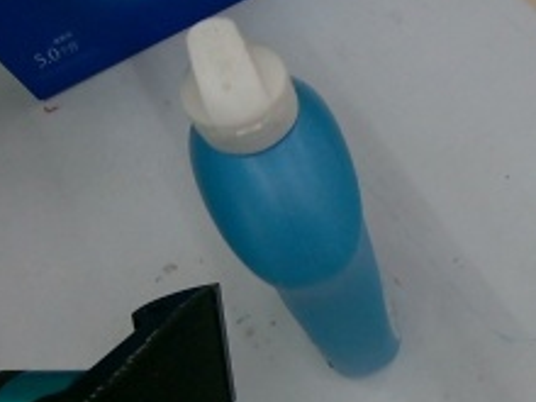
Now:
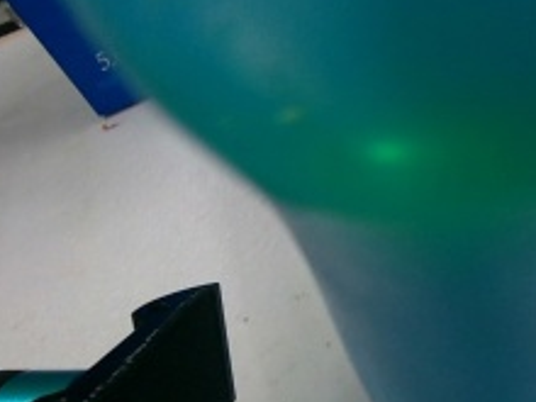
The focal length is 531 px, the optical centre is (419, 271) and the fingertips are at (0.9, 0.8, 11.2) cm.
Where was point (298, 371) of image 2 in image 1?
[240, 289]
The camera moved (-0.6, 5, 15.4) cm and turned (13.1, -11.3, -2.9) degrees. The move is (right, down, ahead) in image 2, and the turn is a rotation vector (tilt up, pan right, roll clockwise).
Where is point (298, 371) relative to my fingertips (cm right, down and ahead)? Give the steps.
In image 1: (240, 289)
Lens distortion: small
Without the rotation = (240, 289) rotated by (-13.1, 11.3, 2.9) degrees = (344, 404)
Shift in x = 344 - 298 = 46 px
Pixels from centre = 344 - 419 = -75 px
Depth = (focal length · move right - pixels from centre · move ahead) / shift = (531 · (-0.6) - (-75) · 15.4) / 46 = (-318.6 - (-1155)) / 46 = 836.4 / 46 = 18.2 cm
Right of the camera = (x - centre x) · depth / focal length = (298 - 419) · 18.2 / 531 = -4.1 cm
Down from the camera = (y - centre y) · depth / focal length = (371 - 271) · 18.2 / 531 = 3.4 cm
From the fingertips = (right, down, depth) - fingertips = (-4.1, 3.4, 18.2) - (0.9, 0.8, 11.2) = (-5.0, 2.6, 7.0) cm
Between the fingers? no
